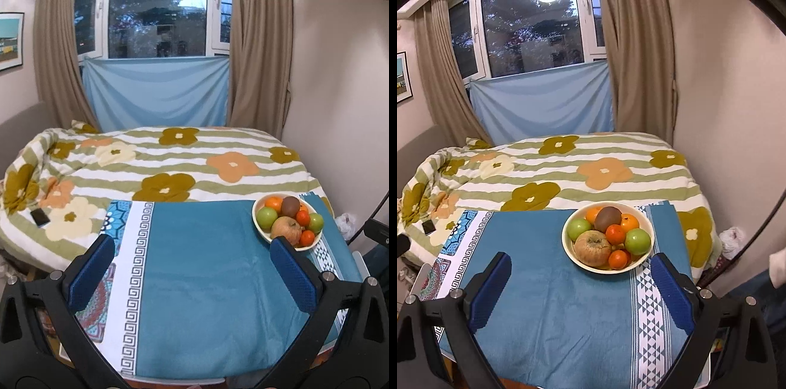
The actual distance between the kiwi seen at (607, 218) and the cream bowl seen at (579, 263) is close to 4.1 in.
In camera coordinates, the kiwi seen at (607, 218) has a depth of 14.2 in.
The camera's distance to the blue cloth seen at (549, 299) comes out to 11.9 in.
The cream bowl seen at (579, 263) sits 12.9 in from the camera.
